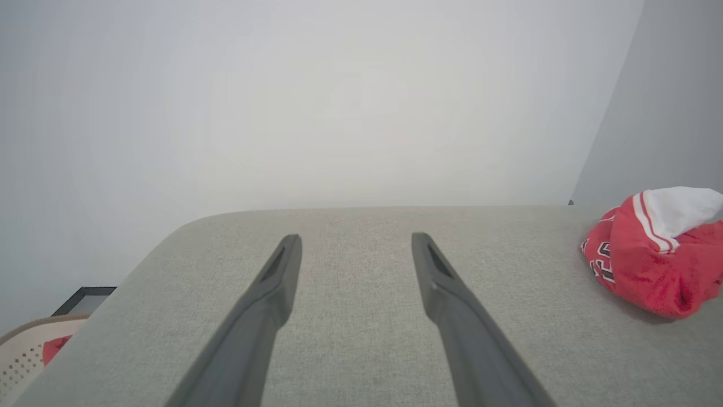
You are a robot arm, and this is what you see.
I'd like to know how much farther the surface at (317, 260) is than the surface at (186, 331) from where the camera is. In cm, please.

8.0 centimetres.

Can you tell how far the surface at (629, 103) is from the camera, in cm?

64.6 centimetres.

What's nearer the camera in this picture, the surface at (86, 295) or the surface at (86, 35)?

The surface at (86, 35).

distance the surface at (317, 260) and the surface at (199, 234)
In cm, please.

22.0 centimetres.

The surface at (629, 103) and the surface at (86, 35): distance, in cm?

118.7 centimetres.

Is the gap between the camera and the surface at (59, 136) smaller than 30 centimetres? Write 1 for yes and 0 for no.

0

how far apart the surface at (59, 136) and the surface at (86, 295)
In cm, please.

49.8 centimetres.

